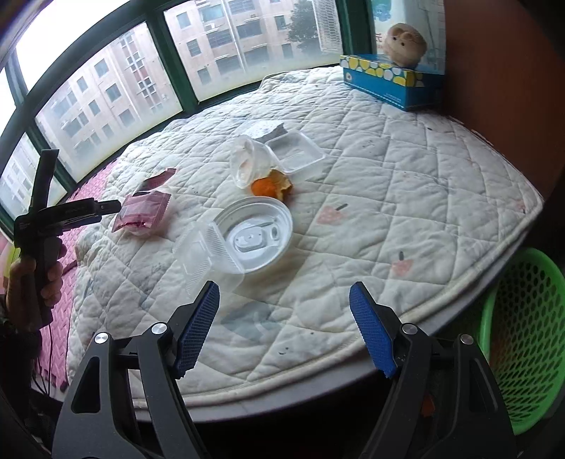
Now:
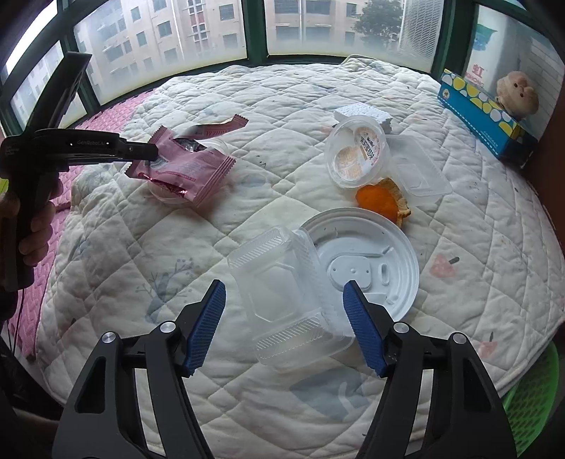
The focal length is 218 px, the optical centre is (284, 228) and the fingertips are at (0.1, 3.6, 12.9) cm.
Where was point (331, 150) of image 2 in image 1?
[234, 166]
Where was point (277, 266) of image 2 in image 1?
[194, 243]
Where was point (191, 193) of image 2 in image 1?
[148, 223]
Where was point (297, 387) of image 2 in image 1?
[225, 321]
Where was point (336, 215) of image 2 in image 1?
[236, 207]
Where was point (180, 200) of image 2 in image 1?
[145, 230]
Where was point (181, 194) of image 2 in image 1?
[143, 226]
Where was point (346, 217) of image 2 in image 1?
[242, 206]
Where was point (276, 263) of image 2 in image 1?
[193, 242]
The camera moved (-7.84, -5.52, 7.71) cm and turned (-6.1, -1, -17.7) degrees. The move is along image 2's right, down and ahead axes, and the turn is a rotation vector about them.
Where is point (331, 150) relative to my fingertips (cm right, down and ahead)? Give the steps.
Same point in image 1: (234, 166)
Lens distortion: too large to triangulate
Depth by eye ≈ 21.5 cm
Right of the camera ≈ 4.9 cm
Down from the camera ≈ -8.2 cm
Offset = (right, down, depth) - fingertips = (4.9, -8.2, 21.5) - (0.1, 3.6, 12.9) = (4.8, -11.8, 8.6) cm
Between the fingers? no
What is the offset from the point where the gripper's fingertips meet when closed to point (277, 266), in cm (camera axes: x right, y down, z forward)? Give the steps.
Same point in image 1: (194, 243)
Lens distortion: too large to triangulate
Depth by eye ≈ 12.4 cm
Right of the camera = (x - centre x) · depth / focal length = (277 - 284) · 12.4 / 218 = -0.4 cm
Down from the camera = (y - centre y) · depth / focal length = (266 - 228) · 12.4 / 218 = 2.2 cm
Offset = (right, down, depth) - fingertips = (-0.4, 2.2, 12.4) - (0.1, 3.6, 12.9) = (-0.5, -1.4, -0.5) cm
Between the fingers? maybe
